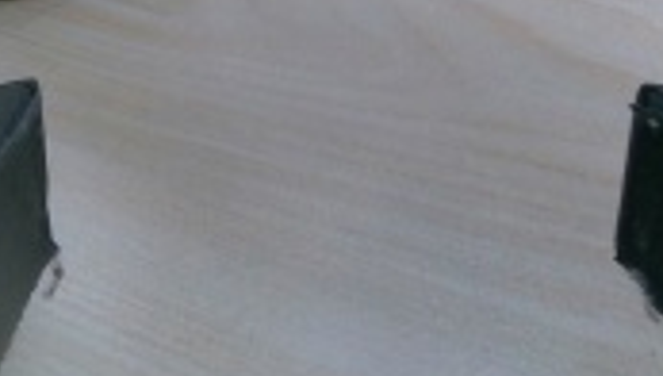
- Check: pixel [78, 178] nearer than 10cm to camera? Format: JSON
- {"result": false}
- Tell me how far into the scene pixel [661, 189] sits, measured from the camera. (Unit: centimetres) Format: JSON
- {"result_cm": 9.4}
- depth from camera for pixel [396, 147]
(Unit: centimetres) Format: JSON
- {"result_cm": 17.6}
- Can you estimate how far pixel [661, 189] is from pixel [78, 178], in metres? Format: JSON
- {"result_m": 0.122}
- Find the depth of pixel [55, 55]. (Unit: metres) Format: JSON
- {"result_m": 0.194}
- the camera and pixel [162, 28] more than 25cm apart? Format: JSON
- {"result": false}
